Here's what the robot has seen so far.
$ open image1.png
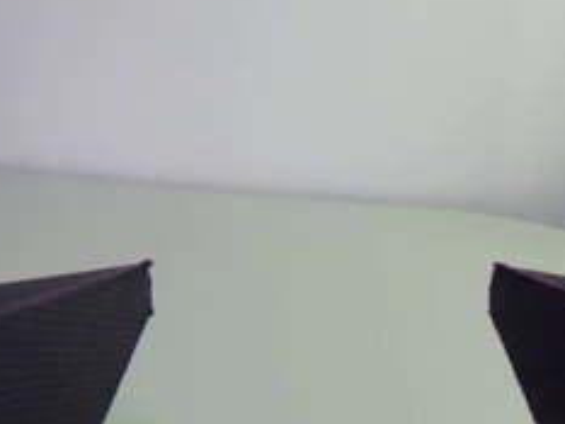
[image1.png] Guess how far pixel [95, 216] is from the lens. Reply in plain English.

Pixel [95, 216] has a depth from the camera of 708 mm.

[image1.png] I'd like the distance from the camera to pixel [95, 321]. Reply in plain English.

From where the picture was taken, pixel [95, 321] is about 90 mm away.

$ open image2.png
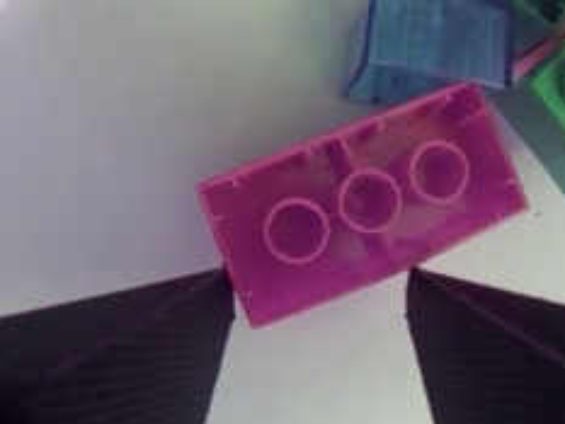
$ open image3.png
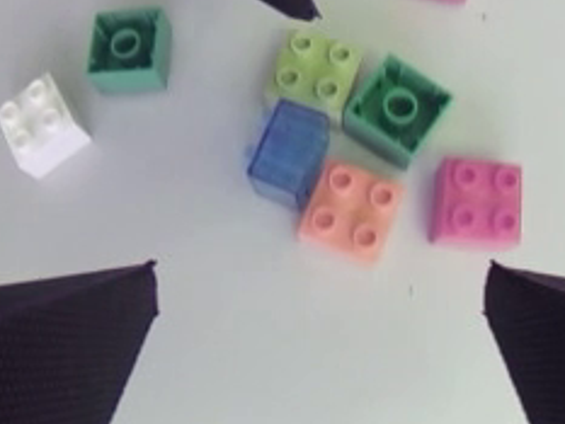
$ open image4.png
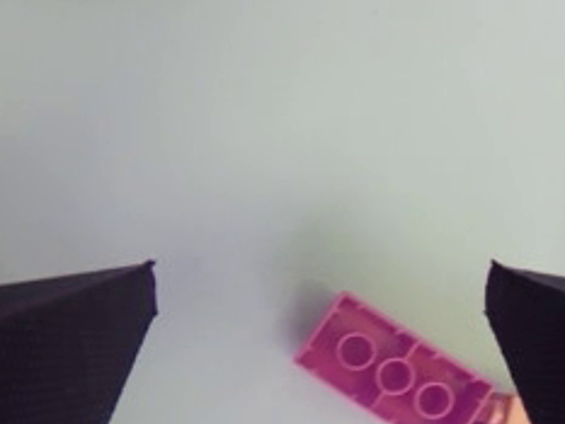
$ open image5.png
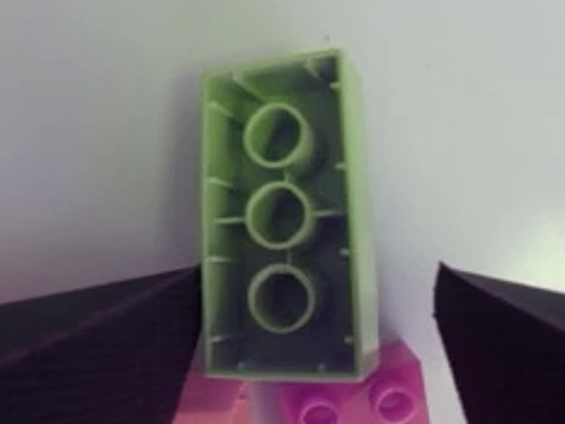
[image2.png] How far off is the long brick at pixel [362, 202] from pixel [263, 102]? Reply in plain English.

In the real scene, pixel [263, 102] and the long brick at pixel [362, 202] are separated by 41 mm, point to point.

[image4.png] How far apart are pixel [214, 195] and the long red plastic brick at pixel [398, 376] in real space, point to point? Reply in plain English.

The distance of pixel [214, 195] from the long red plastic brick at pixel [398, 376] is about 102 mm.

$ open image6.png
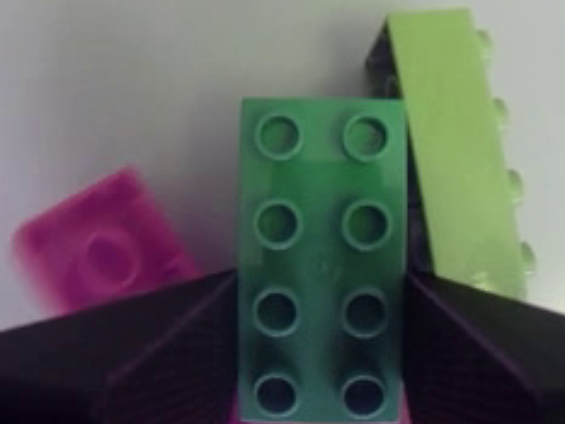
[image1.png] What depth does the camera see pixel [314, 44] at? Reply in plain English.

The camera sees pixel [314, 44] at a depth of 722 mm.

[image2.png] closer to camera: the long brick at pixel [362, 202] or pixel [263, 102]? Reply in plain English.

Between pixel [263, 102] and the long brick at pixel [362, 202], the nearer to the camera turns out to be the long brick at pixel [362, 202].

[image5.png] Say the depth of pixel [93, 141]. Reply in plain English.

Looking through the camera, pixel [93, 141] is about 136 mm away.

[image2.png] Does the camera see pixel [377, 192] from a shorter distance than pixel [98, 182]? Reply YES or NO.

YES

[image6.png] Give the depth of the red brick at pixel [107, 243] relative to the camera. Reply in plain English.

The distance between the lens and the red brick at pixel [107, 243] is 124 mm.

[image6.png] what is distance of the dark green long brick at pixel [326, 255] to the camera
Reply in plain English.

The depth at the dark green long brick at pixel [326, 255] is 103 mm.

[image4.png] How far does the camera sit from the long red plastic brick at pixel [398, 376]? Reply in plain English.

The distance between the lens and the long red plastic brick at pixel [398, 376] is 182 mm.

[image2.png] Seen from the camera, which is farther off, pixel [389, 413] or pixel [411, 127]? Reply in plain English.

Depth comparison of pixel [389, 413] and pixel [411, 127]: the farther is pixel [389, 413].

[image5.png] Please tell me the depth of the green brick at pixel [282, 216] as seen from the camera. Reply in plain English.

From the lens, the green brick at pixel [282, 216] is about 112 mm away.

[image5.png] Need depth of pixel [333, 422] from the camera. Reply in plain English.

Pixel [333, 422] has a depth from the camera of 114 mm.

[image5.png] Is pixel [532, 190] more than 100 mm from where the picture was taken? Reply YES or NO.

YES

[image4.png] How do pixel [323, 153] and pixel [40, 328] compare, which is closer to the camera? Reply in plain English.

Of pixel [40, 328] and pixel [323, 153], the one nearer the lens is pixel [40, 328].

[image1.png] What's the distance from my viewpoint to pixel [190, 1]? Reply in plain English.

In camera coordinates, pixel [190, 1] has a depth of 712 mm.

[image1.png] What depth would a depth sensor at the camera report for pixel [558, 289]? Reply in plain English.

Pixel [558, 289] lies at roughly 84 mm from the camera.

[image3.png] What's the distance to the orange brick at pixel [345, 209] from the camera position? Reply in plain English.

The orange brick at pixel [345, 209] is at a depth of 198 mm.

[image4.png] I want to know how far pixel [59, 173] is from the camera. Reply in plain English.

Measured from the camera, pixel [59, 173] is 235 mm away.

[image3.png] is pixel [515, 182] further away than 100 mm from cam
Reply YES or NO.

YES

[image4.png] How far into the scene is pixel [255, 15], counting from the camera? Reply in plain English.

Measured from the camera, pixel [255, 15] is 246 mm away.

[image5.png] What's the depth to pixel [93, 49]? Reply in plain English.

Seen from the camera, pixel [93, 49] lies at a depth of 137 mm.

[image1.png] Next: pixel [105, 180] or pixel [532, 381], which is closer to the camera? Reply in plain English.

The nearer to the camera, of pixel [105, 180] and pixel [532, 381], is pixel [532, 381].

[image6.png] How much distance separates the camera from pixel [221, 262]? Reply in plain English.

The estimated depth of pixel [221, 262] from the camera is 141 mm.

